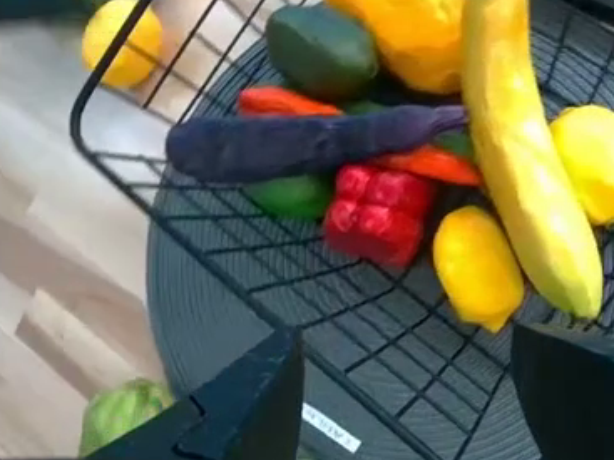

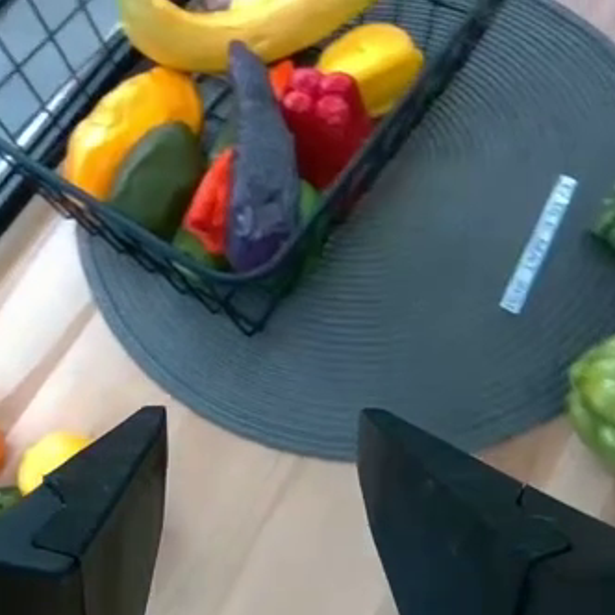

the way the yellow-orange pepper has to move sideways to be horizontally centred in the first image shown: left.
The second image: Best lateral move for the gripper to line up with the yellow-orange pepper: left.
